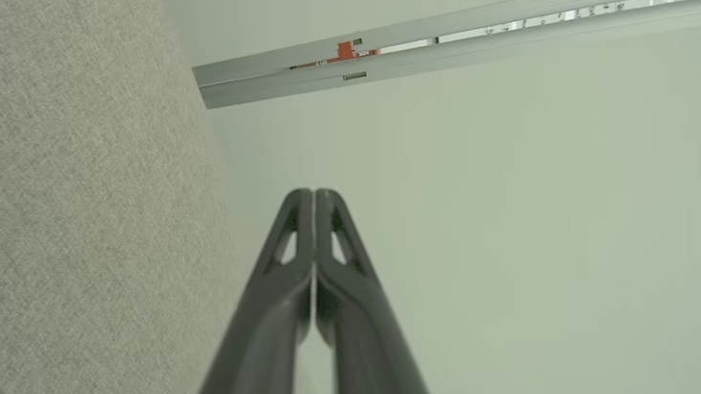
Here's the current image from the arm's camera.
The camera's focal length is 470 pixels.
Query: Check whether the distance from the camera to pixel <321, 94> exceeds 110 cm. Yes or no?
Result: no
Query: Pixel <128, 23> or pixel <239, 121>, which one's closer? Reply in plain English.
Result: pixel <128, 23>
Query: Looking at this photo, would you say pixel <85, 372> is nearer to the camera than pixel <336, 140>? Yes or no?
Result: yes
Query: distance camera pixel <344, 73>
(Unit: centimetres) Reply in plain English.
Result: 70.1 cm from the camera.
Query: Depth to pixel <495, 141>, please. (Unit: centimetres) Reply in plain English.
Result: Pixel <495, 141> sits about 76.8 cm away.
